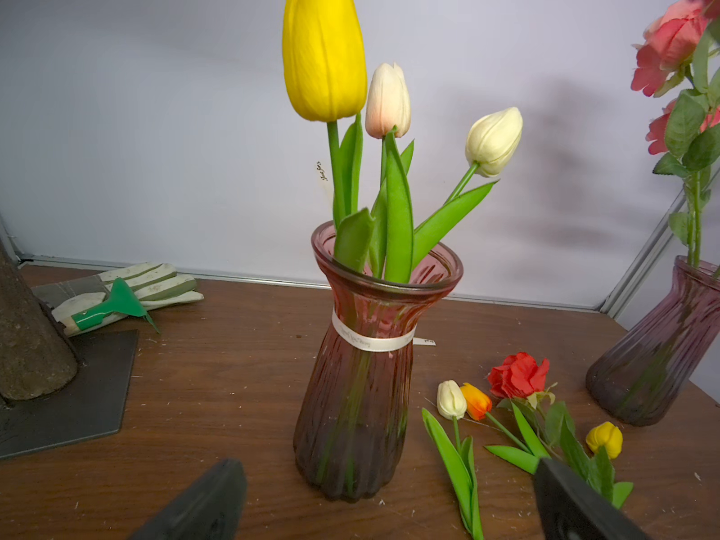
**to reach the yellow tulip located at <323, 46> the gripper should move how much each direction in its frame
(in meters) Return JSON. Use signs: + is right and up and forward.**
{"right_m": -0.02, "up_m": 0.11, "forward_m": 0.08}

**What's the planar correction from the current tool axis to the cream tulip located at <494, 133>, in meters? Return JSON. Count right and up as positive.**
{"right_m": 0.07, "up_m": 0.08}

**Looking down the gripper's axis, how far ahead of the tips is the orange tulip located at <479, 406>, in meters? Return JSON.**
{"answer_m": 0.21}

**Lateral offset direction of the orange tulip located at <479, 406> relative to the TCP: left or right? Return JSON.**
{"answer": "right"}

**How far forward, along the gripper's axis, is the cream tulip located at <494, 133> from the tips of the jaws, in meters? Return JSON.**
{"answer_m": 0.17}

